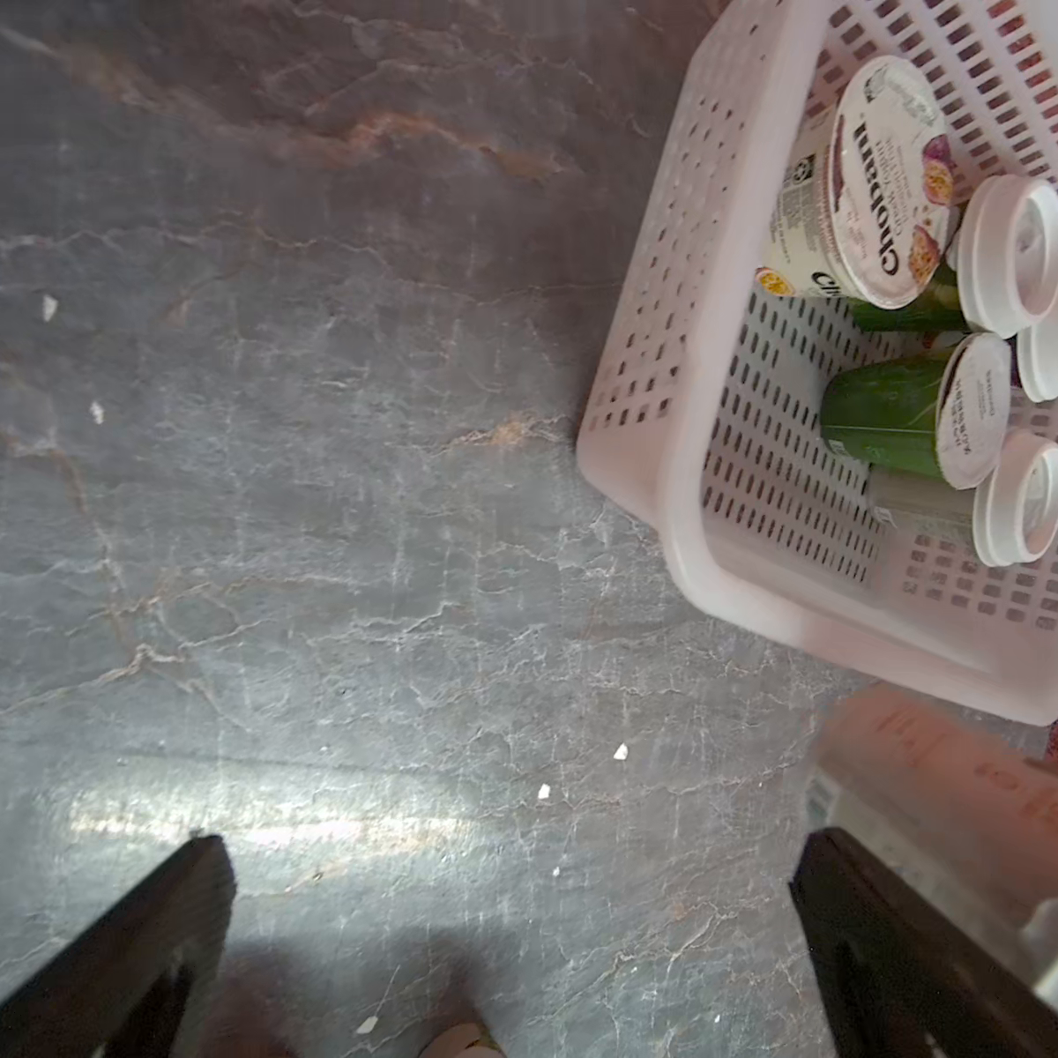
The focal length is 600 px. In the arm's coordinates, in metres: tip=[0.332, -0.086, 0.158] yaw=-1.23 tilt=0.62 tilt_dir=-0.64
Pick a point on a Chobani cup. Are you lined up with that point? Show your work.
Chobani cup: at (866, 192)
Spot straight below the gripper: (310, 619)
Gap right in the image: about 0.223 m
Gap up in the image: about 0.160 m
Image right, in the arm's axes = (cos(yaw), sin(yaw)) = (cos(-1.23), sin(-1.23)) = (0.334, -0.942)
Image up, in the arm's axes = (-sin(yaw), cos(yaw)) = (0.942, 0.334)
Move = gap right * image right + gap up * image up = 0.223 * (0.334, -0.942) + 0.160 * (0.942, 0.334) = (0.225, -0.157) m
New position = tip + move = (0.332, -0.086) + (0.225, -0.157) = (0.557, -0.243) m
Distance to move = sqrt(0.225^2 + (-0.157)^2) = 0.274 m
Lined up (within 0.02 m)? 0.274 >= 0.02, so no
